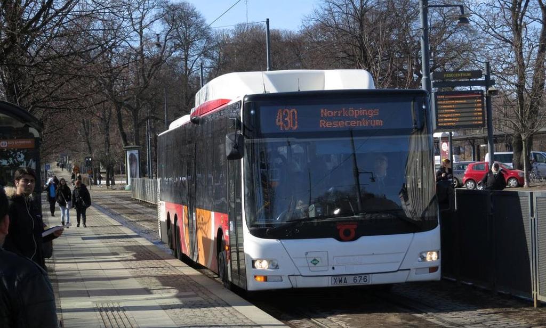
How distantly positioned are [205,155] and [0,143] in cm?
322

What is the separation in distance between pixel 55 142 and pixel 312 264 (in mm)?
41017

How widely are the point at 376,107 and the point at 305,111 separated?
909 mm

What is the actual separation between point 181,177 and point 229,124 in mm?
5239

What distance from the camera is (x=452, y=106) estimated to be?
21422 millimetres

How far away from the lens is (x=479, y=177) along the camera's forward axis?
46344mm

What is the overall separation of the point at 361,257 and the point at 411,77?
65.6 ft

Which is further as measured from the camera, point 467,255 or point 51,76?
point 51,76

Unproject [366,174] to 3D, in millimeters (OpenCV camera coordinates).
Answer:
(1159, 135, 9688)

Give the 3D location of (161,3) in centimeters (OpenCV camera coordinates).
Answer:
(-342, -492, 2394)

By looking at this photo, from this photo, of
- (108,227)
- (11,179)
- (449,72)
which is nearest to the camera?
(11,179)

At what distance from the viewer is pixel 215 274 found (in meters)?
15.0

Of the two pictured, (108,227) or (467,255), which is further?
(108,227)

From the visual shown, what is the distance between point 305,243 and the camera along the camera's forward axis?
9469mm

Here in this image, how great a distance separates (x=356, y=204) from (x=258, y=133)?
150cm

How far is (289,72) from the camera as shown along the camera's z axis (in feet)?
36.2

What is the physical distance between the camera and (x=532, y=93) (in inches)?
1437

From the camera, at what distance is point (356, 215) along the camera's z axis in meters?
9.61

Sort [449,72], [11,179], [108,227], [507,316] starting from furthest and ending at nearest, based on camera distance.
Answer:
[108,227]
[449,72]
[11,179]
[507,316]

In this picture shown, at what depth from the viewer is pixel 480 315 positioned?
934cm

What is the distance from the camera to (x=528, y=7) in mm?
40031

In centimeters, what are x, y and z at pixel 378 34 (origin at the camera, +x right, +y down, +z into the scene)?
(445, -546, 3288)
